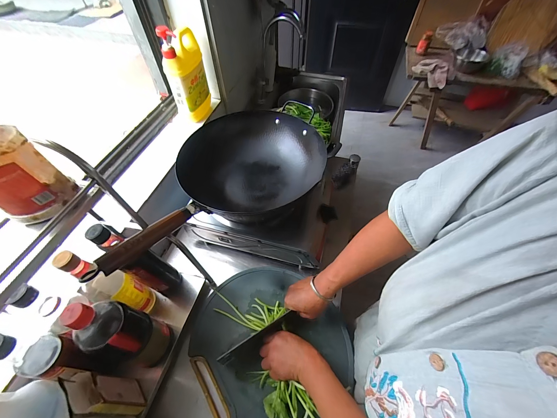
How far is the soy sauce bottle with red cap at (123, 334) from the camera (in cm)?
43.8
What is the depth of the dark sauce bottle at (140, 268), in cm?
50.3
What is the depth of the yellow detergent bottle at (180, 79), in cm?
71.9
